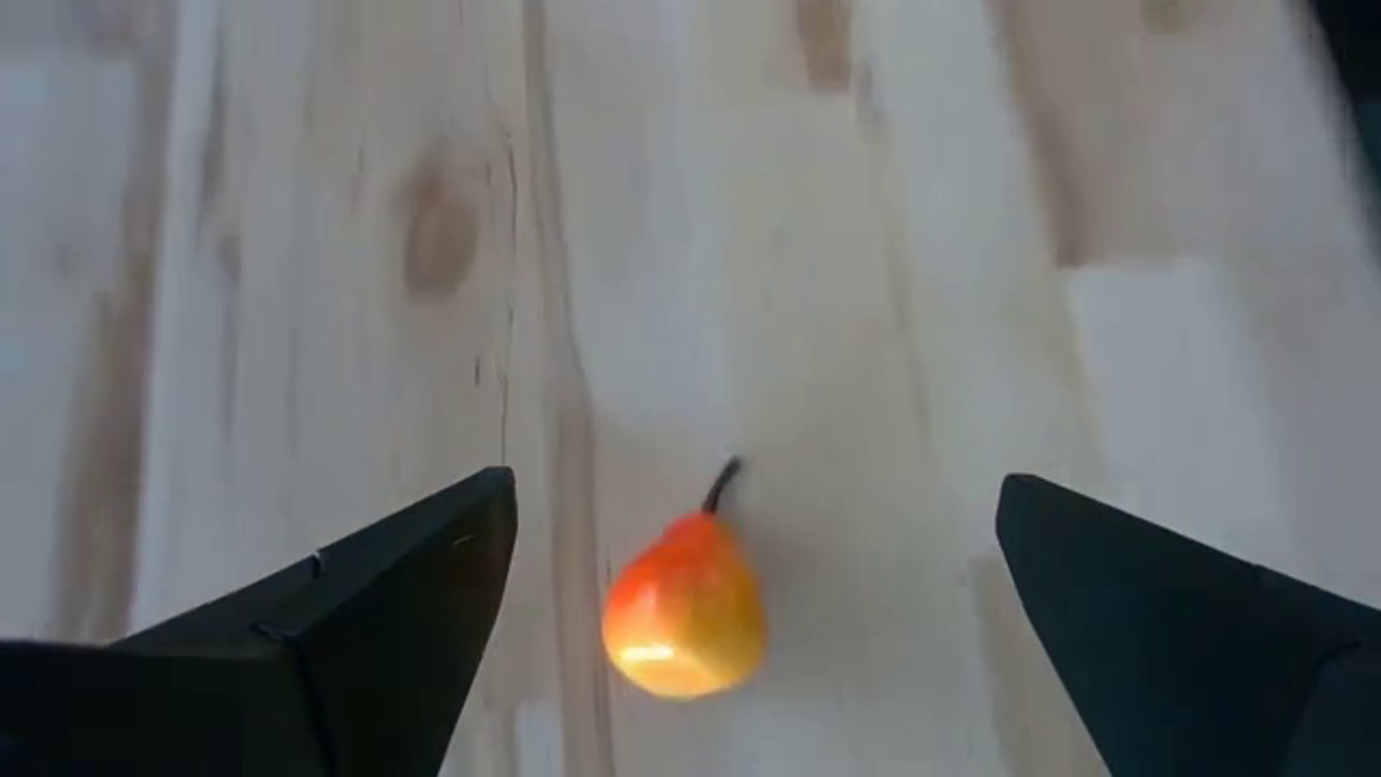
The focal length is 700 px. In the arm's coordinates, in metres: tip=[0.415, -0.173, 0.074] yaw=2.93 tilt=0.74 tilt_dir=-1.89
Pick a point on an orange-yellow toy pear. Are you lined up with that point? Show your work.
Orange-yellow toy pear: at (680, 611)
Going straight down, the gripper lands at: (732, 548)
Gap right in the image ≈ -0.011 m
Gap up in the image ≈ -0.012 m
Image right, in the arm's axes = (cos(yaw), sin(yaw)) = (cos(2.93), sin(2.93)) = (-0.978, 0.210)
Image up, in the arm's axes = (-sin(yaw), cos(yaw)) = (-0.210, -0.978)
Move = gap right × image right + gap up × image up = -0.011 × (-0.978, 0.210) + (-0.012) × (-0.210, -0.978) = (0.013, 0.009) m
Goal = tip + move = (0.415, -0.173) + (0.013, 0.009) = (0.428, -0.164) m
Distance to move = √(0.013² + 0.009²) = 0.016 m
Lined up (within 0.02 m)? 0.016 < 0.02, so yes
